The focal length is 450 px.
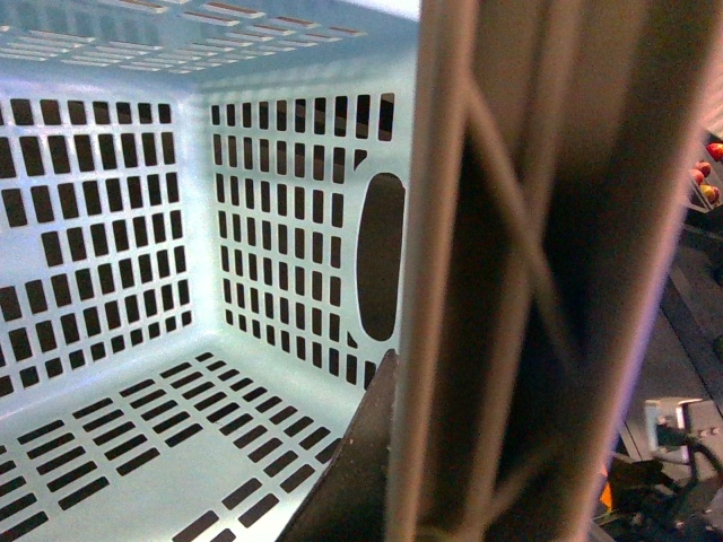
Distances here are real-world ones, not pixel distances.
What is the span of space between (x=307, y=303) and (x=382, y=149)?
124 mm

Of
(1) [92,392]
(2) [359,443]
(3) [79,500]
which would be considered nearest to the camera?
(2) [359,443]

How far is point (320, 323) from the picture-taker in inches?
12.32

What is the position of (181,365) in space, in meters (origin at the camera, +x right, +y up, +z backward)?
(-0.135, -0.066, -0.337)

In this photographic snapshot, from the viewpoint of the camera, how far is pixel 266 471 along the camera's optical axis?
0.264m

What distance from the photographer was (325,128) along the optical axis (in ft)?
0.854

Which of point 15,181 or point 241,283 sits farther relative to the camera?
point 241,283

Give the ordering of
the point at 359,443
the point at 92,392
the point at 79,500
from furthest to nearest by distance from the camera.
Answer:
the point at 92,392 → the point at 79,500 → the point at 359,443

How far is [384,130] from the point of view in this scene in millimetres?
236

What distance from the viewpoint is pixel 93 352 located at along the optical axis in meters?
0.305

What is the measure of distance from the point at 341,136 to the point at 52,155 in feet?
0.538

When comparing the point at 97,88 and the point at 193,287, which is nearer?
the point at 97,88

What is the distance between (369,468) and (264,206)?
246 mm

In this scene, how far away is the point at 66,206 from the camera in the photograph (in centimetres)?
26.7

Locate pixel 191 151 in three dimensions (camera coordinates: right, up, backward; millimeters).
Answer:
(-118, 87, -313)

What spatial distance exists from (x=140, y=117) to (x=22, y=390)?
0.619 feet

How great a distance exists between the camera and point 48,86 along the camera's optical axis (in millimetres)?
244

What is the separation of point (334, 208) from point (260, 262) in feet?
0.263

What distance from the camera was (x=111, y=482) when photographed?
0.249m

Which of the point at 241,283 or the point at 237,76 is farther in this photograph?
the point at 241,283

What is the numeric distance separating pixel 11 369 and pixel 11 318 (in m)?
0.033

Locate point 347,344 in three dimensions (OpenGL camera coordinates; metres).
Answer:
(-0.009, -0.045, -0.301)

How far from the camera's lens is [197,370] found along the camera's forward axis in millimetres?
331
